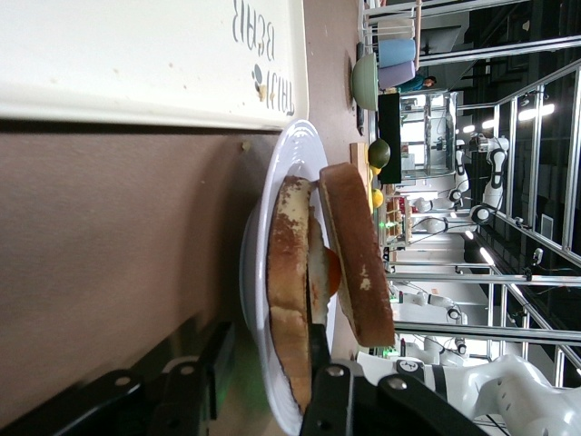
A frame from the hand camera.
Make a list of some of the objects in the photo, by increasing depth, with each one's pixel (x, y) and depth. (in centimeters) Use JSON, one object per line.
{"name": "toasted bread slice", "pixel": [363, 291], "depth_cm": 17.3}
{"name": "toasted bread slice", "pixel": [289, 230], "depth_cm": 18.2}
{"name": "tomato slice", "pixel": [334, 262], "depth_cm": 20.5}
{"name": "white tray", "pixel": [231, 64], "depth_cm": 21.1}
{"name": "white plate", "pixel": [299, 151], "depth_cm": 25.1}
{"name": "green bowl", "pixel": [364, 74], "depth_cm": 80.1}

